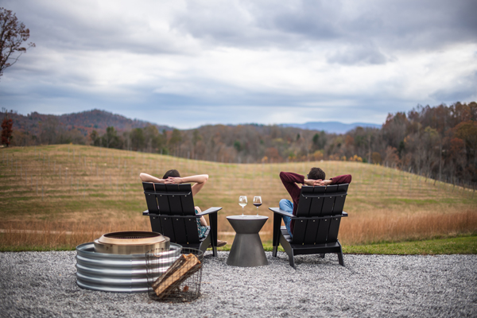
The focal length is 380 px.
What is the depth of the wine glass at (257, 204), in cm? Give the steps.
Opposite edges: (257, 195), (257, 215)
Physical span ≈ 25.6 cm
Span in the image = 215 - 195 = 20 px
Distance = focal length · physical span / span in the image = 380 · 25.6 / 20 = 486.4 cm
